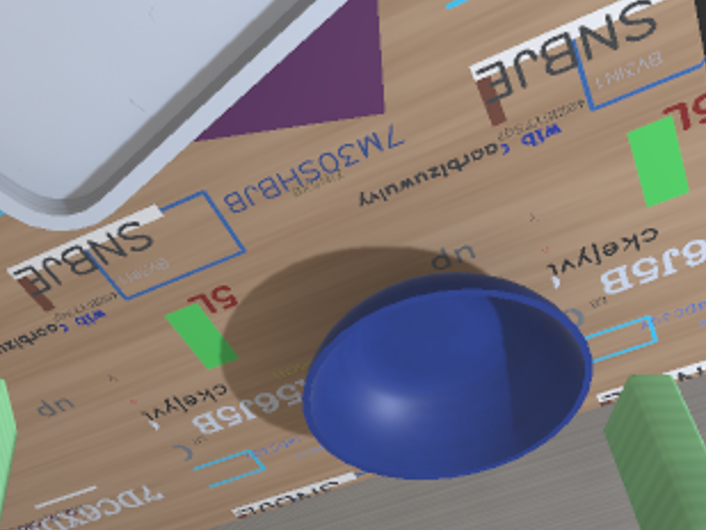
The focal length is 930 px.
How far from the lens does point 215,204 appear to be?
332mm

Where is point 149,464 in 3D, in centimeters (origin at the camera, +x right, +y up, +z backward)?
(-9.6, -9.5, -42.8)

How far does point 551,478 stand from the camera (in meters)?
0.64

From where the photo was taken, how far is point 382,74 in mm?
305

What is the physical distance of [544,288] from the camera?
378 mm

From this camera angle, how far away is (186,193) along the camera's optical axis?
32.7cm

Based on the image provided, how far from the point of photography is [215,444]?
422 mm

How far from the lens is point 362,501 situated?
27.08 inches

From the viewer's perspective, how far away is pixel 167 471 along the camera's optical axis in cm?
43.3
